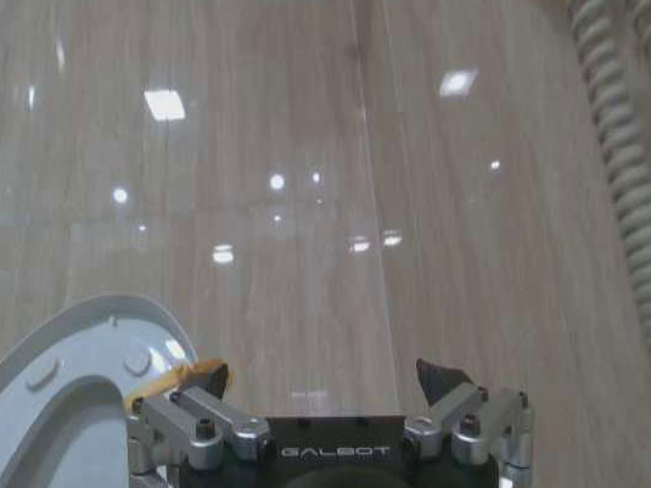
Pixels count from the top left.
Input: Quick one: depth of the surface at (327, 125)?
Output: 0.916 metres
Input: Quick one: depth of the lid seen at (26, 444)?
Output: 0.477 metres
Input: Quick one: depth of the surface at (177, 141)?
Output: 0.877 metres
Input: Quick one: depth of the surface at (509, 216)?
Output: 0.354 metres
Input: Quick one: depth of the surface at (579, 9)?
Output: 0.212 metres
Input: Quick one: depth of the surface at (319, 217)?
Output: 0.851 metres
